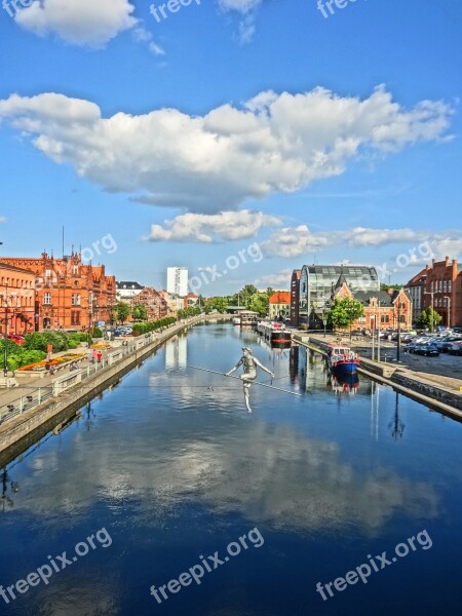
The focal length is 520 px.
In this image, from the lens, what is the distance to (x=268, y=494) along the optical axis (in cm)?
2033

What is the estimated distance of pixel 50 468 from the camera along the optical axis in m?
23.5

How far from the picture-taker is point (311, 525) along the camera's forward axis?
58.2 ft

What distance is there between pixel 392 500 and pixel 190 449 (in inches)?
417

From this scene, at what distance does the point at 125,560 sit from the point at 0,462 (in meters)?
10.9

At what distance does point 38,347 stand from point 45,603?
43.2 m

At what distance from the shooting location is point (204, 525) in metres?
17.7

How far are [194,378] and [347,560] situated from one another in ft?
121

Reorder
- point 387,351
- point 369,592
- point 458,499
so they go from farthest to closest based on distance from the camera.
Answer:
point 387,351 → point 458,499 → point 369,592

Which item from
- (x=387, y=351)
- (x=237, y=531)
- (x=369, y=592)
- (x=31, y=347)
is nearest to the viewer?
(x=369, y=592)

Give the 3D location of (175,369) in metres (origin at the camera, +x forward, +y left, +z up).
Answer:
(58.91, 6.38, -6.96)

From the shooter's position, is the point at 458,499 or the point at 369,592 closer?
the point at 369,592

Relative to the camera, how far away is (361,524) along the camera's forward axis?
18000 millimetres

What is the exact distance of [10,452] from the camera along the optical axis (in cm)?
2492

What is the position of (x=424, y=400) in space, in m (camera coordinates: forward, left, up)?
(38.22, -14.31, -6.87)

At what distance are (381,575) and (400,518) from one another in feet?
12.4

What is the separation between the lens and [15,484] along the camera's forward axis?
2161 cm

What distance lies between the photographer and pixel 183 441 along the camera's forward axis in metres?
27.9

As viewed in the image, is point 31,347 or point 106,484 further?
point 31,347

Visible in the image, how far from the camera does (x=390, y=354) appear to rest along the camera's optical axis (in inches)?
2623

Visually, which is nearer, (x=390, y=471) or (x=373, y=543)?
(x=373, y=543)

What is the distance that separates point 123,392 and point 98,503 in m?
24.7

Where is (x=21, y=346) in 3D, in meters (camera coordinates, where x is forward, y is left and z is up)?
(51.72, 21.01, -3.85)
